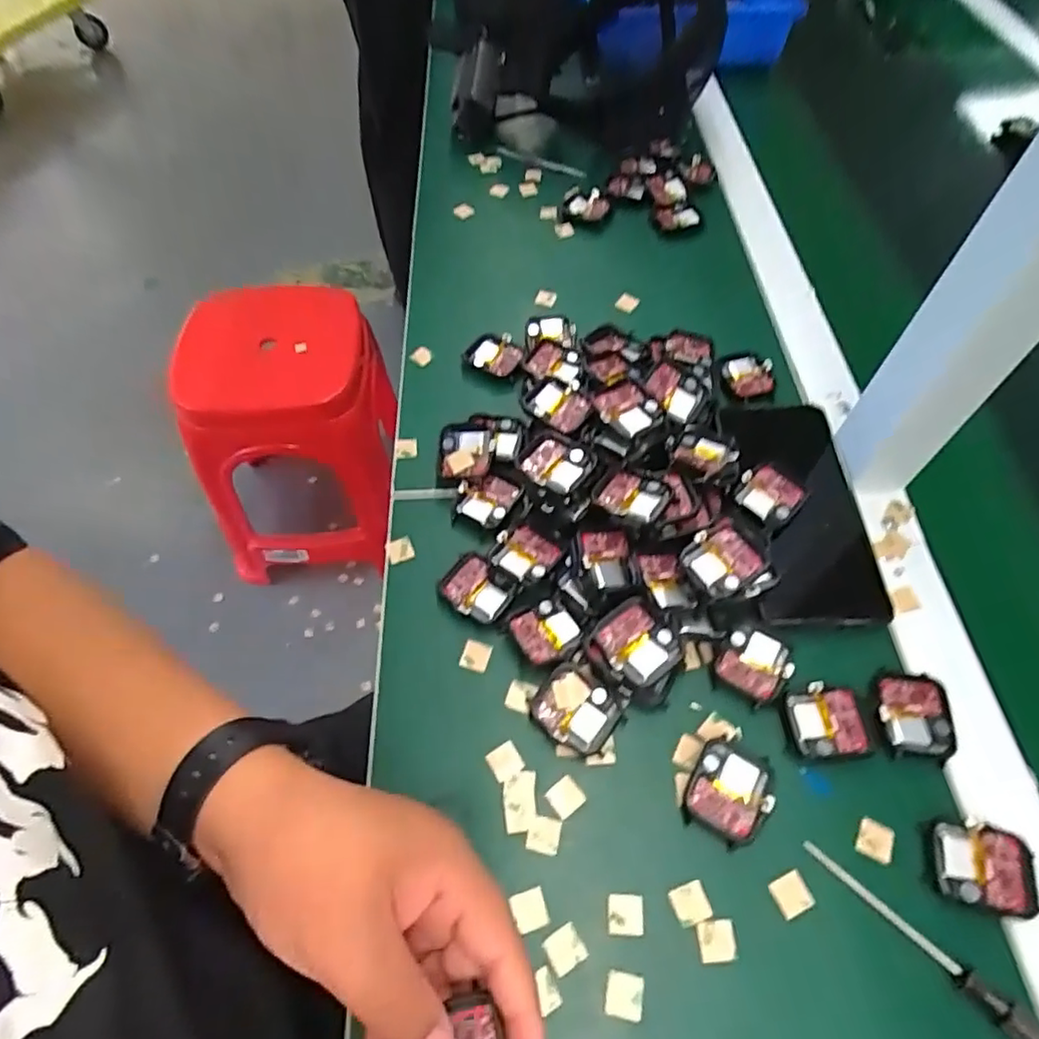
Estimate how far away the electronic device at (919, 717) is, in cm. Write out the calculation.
Edge pixels: (915, 675), (915, 756)
Actual size ≈ 4.3 cm
Size in the image = 756 - 675 = 81 px
Focal length ≈ 620 px
Depth = focal length · actual size / size in the image = 620 · 4.3 / 81 = 32.9 cm
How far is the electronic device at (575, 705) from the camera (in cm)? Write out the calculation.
Edge pixels: (541, 684), (608, 740)
Actual size ≈ 4.7 cm
Size in the image = √((608 - 541)² + (740 - 684)²) = 87 px
Depth = focal length · actual size / size in the image = 620 · 4.7 / 87 = 33.5 cm
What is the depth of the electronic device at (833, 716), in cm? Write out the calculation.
Edge pixels: (785, 721), (865, 721)
Actual size ≈ 4.2 cm
Size in the image = 865 - 785 = 80 px
Depth = focal length · actual size / size in the image = 620 · 4.2 / 80 = 32.5 cm
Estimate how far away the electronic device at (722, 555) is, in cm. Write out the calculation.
Edge pixels: (701, 531), (749, 599)
Actual size ≈ 4.7 cm
Size in the image = √((749 - 701)² + (599 - 531)²) = 83 px
Depth = focal length · actual size / size in the image = 620 · 4.7 / 83 = 35.1 cm
